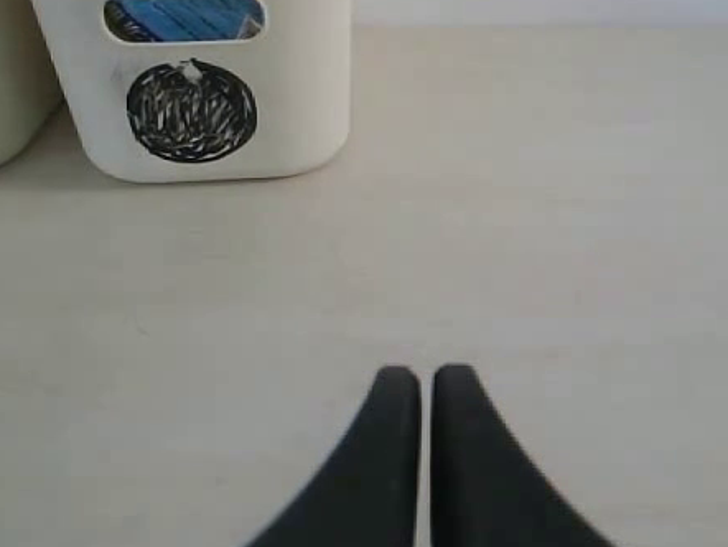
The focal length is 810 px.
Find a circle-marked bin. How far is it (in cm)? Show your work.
Position in the image: (272, 89)
Edge pixels: (38, 13), (350, 13)
Size in pixels = 350 - 38 = 312 px
Actual size ~ 15.6 cm
Depth = focal length * actual size / size in pixels = 810 * 15.6 / 312 = 40.5 cm
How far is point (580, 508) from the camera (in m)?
0.303
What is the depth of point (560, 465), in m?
0.318
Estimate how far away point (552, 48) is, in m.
0.638
